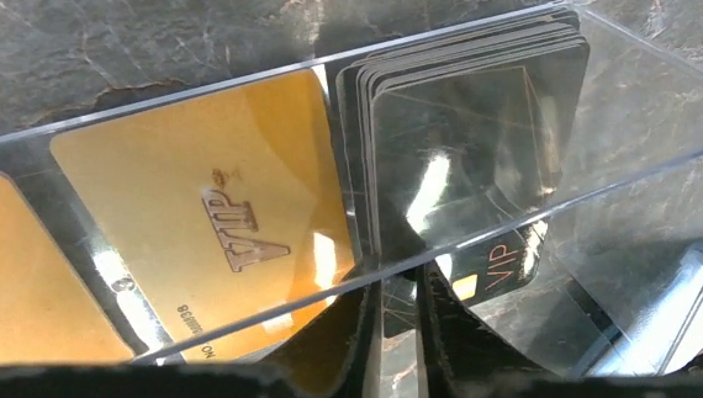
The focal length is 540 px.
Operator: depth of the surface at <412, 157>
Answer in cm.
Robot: 13.1
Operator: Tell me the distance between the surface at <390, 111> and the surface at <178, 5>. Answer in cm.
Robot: 5.0
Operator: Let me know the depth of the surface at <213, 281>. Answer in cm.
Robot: 13.9
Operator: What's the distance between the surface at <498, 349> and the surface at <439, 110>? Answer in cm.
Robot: 6.6
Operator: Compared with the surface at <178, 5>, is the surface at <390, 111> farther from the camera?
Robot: Yep
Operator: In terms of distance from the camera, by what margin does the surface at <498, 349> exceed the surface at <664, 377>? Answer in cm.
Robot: 5.0
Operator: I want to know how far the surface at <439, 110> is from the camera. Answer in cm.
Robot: 12.9
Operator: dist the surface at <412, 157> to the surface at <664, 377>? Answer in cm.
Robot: 10.2
